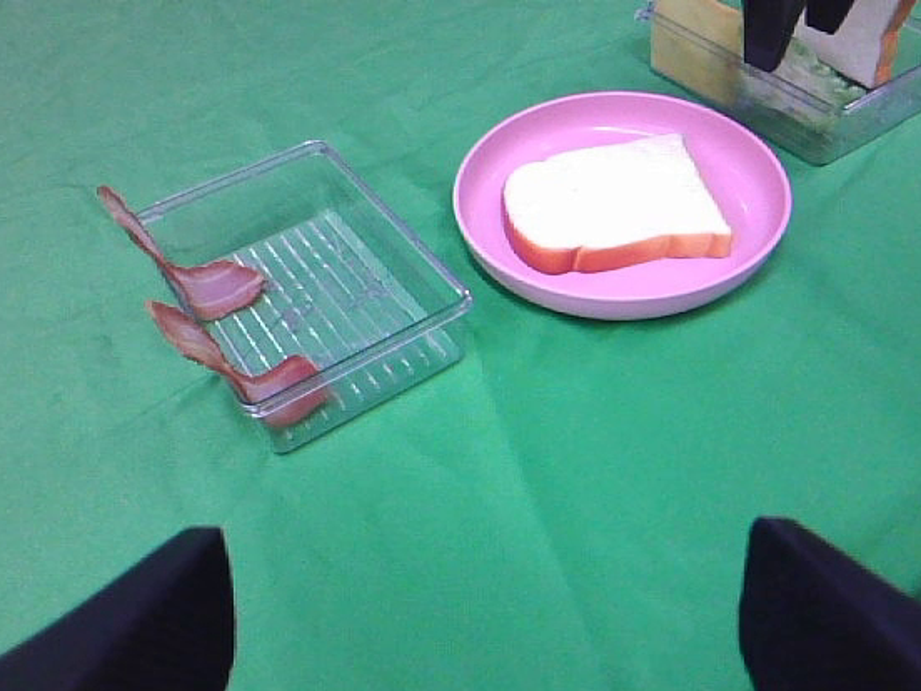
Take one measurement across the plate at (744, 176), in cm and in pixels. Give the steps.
True size ≈ 20.6 cm
Edge pixels: (454, 206), (790, 206)
Apparent size = 790 − 454 = 336 px
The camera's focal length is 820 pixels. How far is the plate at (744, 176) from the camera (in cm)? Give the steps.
Distance from the camera = focal length × true size / apparent size = 820 × 20.6 / 336 = 50.3 cm
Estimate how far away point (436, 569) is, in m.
0.393
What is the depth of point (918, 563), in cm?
39.3
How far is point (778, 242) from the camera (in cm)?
48.7
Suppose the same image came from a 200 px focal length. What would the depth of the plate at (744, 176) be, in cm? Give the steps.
Distance from the camera = focal length × true size / apparent size = 200 × 20.6 / 336 = 12.3 cm
